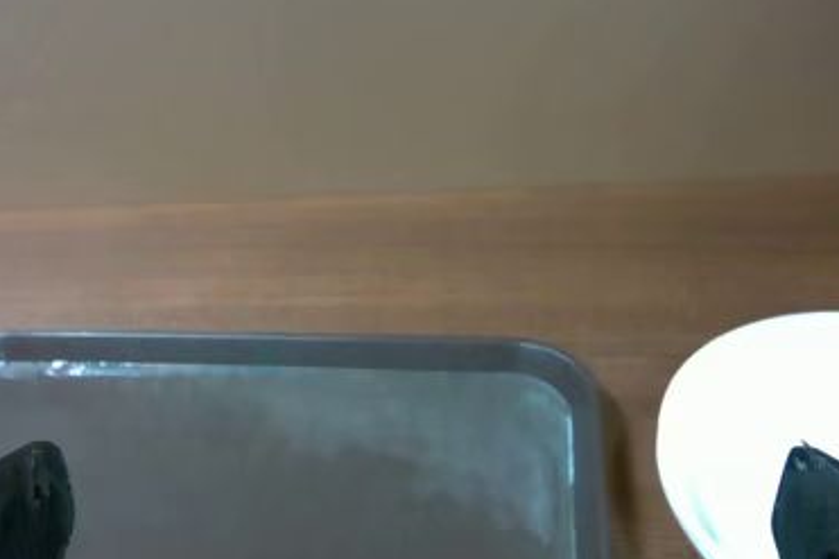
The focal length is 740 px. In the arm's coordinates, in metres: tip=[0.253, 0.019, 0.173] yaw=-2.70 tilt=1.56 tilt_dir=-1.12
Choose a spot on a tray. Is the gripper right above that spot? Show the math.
Tray: pixel (322, 476)
Going straight down, the gripper lands: below the image
Offset right in the image ≈ -0.067 m
Offset up in the image ≈ 0.186 m
Image right, in the arm's axes = (cos(yaw), sin(yaw)) = (cos(-2.70), sin(-2.70)) = (-0.904, -0.427)
Image up, in the arm's axes = (-sin(yaw), cos(yaw)) = (0.427, -0.904)
Move = offset right * image right + offset up * image up = -0.067 * (-0.904, -0.427) + 0.186 * (0.427, -0.904) = (0.140, -0.140) m
Target = tip + move = (0.253, 0.019) + (0.140, -0.140) = (0.393, -0.121) m
Distance to move = sqrt(0.140^2 + (-0.140)^2) = 0.198 m
Lined up (within 0.02 m)? 0.198 >= 0.02, so no
